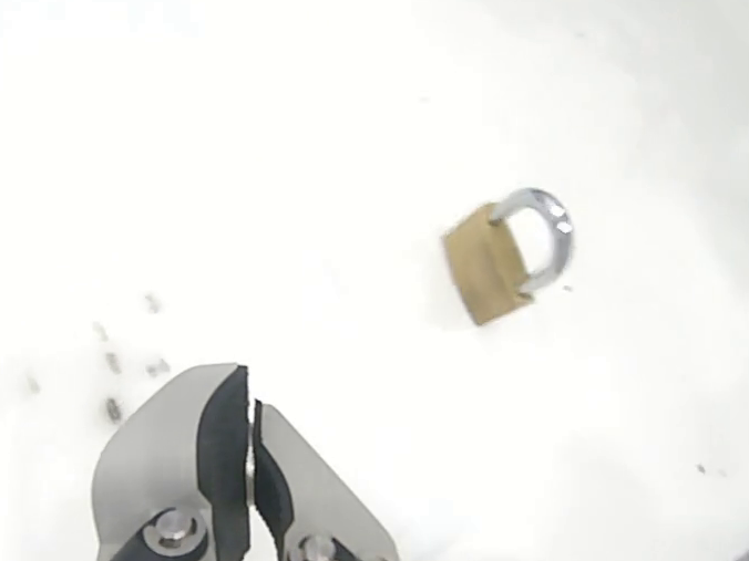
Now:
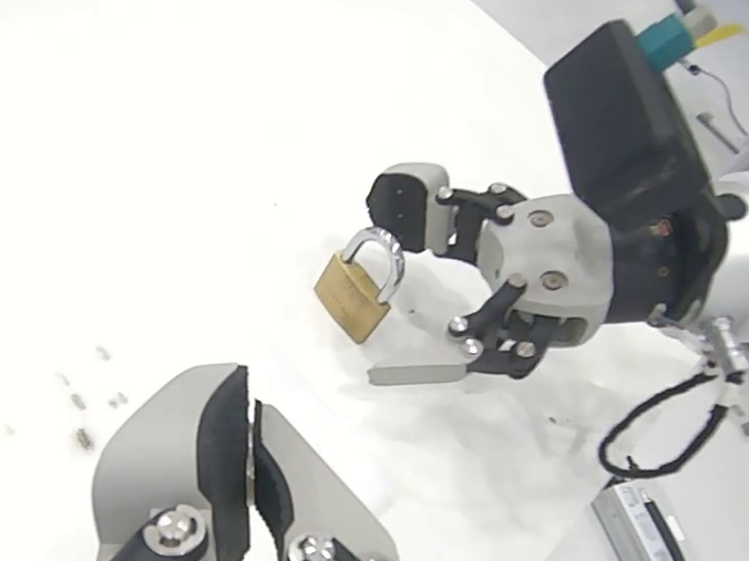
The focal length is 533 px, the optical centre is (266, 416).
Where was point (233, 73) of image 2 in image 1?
out of view
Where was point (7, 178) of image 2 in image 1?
[71, 36]
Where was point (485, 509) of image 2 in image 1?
out of view
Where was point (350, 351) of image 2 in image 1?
[462, 338]
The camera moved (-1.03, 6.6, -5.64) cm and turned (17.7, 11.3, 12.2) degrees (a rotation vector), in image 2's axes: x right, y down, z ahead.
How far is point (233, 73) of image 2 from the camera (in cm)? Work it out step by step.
Match in image 1: out of view, so can't triangulate
Estimated depth ≈ 39.7 cm
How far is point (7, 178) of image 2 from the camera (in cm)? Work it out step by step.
Match in image 1: (71, 36)
Lens distortion: too large to triangulate
Estimated depth ≈ 29.3 cm
